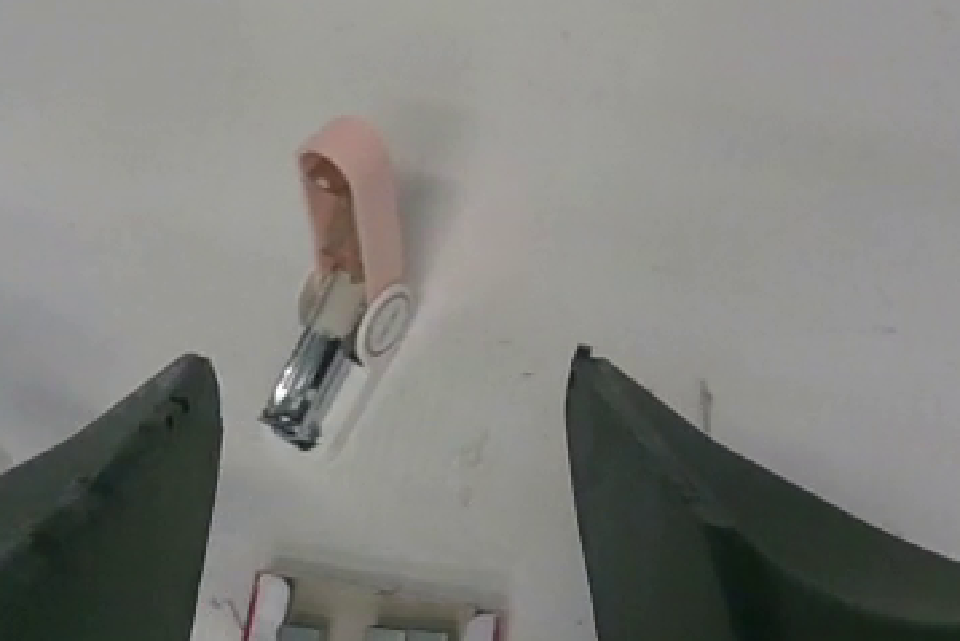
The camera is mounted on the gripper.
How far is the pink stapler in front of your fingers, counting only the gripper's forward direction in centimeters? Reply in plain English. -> The pink stapler is 10.6 centimeters ahead.
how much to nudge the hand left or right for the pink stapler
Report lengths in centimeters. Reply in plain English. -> Should be 1.3 centimeters left.
